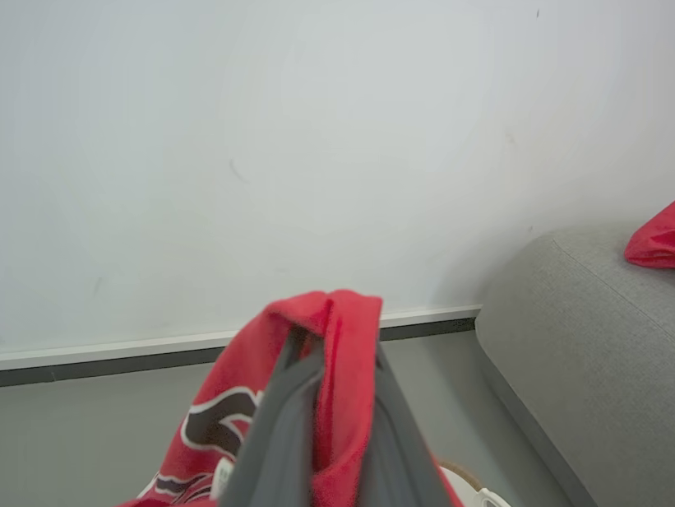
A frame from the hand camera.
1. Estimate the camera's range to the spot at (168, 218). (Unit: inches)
22.4 in
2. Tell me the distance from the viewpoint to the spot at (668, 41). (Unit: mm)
654 mm
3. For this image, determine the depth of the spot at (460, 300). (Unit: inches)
33.8 in
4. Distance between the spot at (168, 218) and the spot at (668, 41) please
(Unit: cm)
82.9 cm
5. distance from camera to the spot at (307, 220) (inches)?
25.2 in
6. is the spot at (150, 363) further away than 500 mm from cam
Yep
